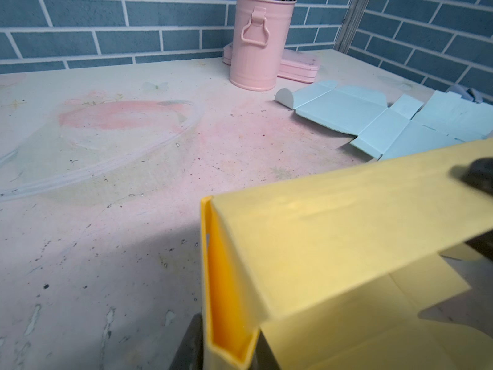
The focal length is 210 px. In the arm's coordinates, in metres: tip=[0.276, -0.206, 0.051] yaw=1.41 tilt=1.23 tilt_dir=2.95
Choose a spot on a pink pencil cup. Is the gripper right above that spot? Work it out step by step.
Pink pencil cup: pixel (263, 17)
Spot straight below the gripper: (211, 347)
Offset right in the image ≈ 0.060 m
Offset up in the image ≈ 0.368 m
Image right, in the arm's axes = (cos(yaw), sin(yaw)) = (cos(1.41), sin(1.41)) = (0.160, 0.987)
Image up, in the arm's axes = (-sin(yaw), cos(yaw)) = (-0.987, 0.160)
Move = offset right · image right + offset up · image up = 0.060 · (0.160, 0.987) + 0.368 · (-0.987, 0.160) = (-0.354, 0.118) m
Target = tip + move = (0.276, -0.206) + (-0.354, 0.118) = (-0.078, -0.088) m
Length of the move = √((-0.354)² + 0.118²) = 0.373 m
Lined up (within 0.02 m)? 0.373 ≥ 0.02, so no
